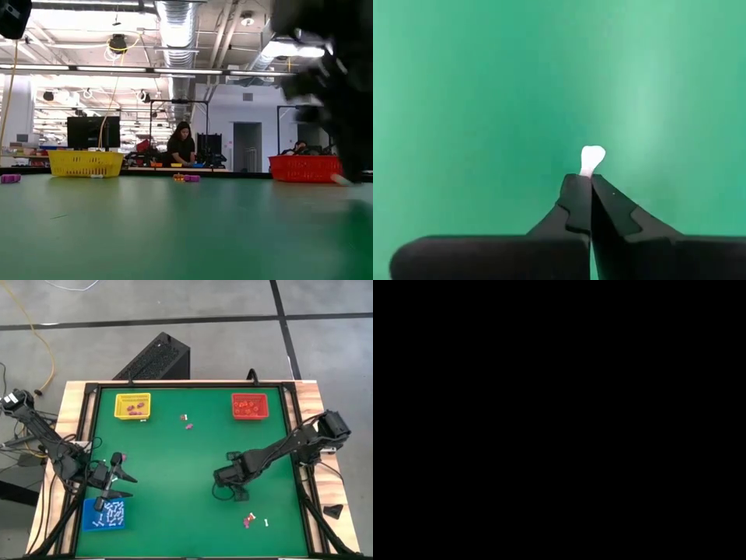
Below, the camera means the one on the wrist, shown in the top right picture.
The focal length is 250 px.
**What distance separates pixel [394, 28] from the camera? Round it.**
14 cm

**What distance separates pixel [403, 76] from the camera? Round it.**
14 cm

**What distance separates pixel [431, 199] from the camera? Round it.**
14 cm

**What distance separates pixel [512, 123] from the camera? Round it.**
14 cm

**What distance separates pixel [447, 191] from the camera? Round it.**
14 cm

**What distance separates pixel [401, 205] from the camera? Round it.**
14 cm

